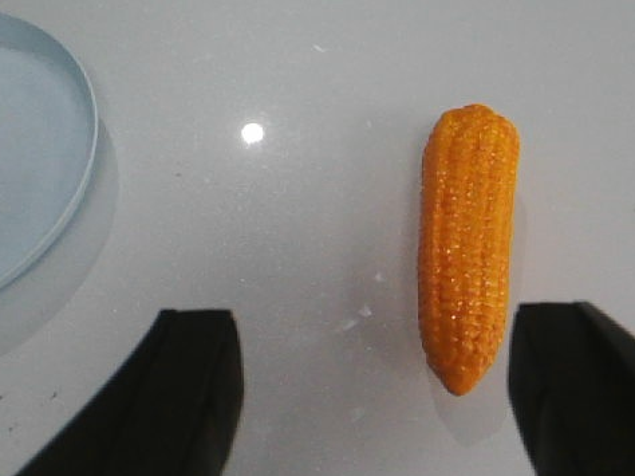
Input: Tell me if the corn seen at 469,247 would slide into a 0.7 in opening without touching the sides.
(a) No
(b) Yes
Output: a
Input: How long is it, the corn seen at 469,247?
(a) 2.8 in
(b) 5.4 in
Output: b
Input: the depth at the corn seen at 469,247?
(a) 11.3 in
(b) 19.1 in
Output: a
